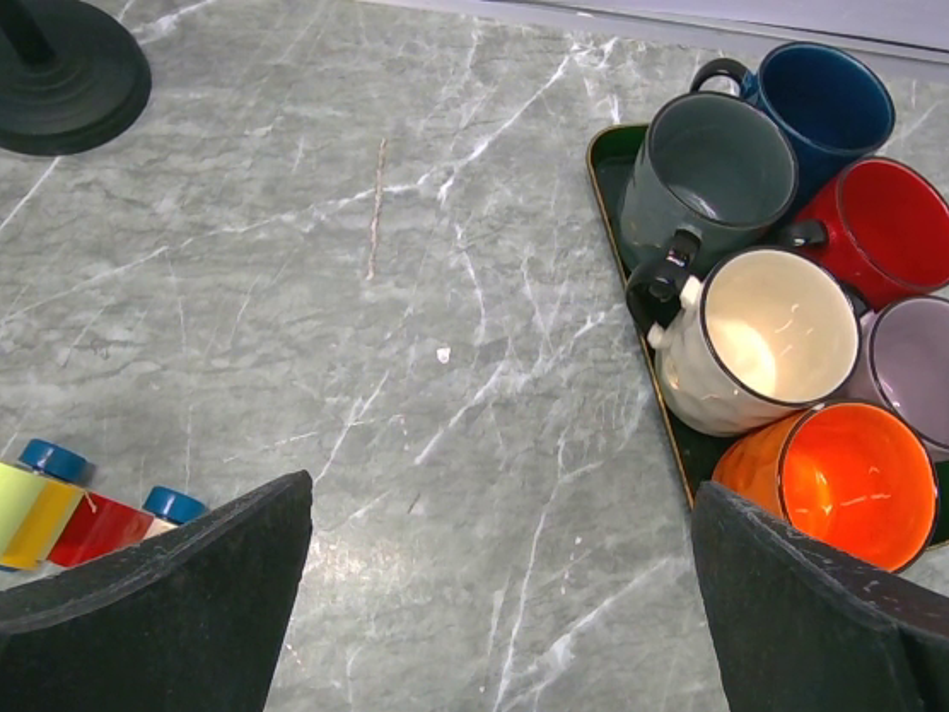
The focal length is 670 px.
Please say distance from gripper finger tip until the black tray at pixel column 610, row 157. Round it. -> about 37 centimetres
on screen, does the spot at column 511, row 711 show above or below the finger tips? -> below
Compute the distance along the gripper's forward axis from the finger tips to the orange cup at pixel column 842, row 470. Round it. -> about 14 centimetres
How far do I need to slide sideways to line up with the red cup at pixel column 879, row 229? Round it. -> 22 centimetres right
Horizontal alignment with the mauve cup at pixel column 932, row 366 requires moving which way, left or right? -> right
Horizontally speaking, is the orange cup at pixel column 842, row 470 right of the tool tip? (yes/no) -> yes
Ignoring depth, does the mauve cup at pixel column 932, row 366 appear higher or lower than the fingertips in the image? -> higher
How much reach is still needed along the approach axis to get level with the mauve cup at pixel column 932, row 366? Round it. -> about 20 centimetres
